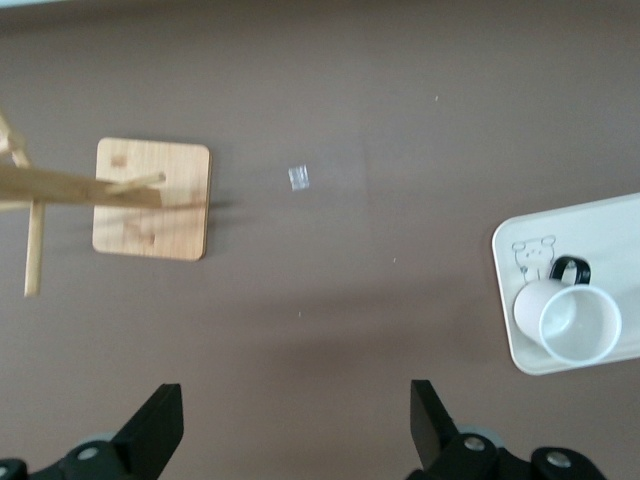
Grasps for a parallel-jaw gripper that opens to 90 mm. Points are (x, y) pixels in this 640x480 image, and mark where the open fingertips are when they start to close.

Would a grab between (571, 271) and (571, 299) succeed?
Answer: Yes

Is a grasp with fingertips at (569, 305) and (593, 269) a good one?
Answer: Yes

